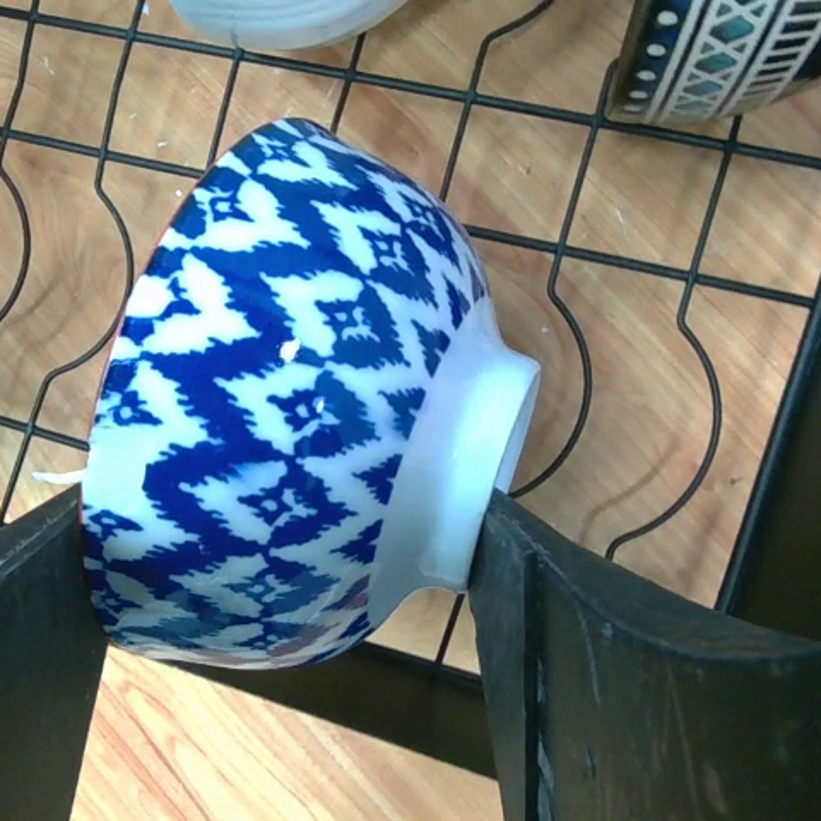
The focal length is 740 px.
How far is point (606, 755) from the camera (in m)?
0.074
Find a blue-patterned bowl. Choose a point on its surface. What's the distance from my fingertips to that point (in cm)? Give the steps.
Where the fingertips would meet: pixel (293, 495), depth ~ 14.9 cm
Blue-patterned bowl: pixel (312, 418), depth ~ 10.9 cm
Forward = object depth - fingertip depth = 10.9 - 14.9 = -4.0 cm
Right of the fingertips ~ 0.4 cm
Down from the fingertips ~ -1.6 cm
Straight-line distance = sqrt(forward**2 + right**2 + down**2) = sqrt((-4.0)**2 + 0.4**2 + (-1.6)**2) = 4.3 cm
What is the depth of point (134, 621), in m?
0.123
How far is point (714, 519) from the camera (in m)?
0.217
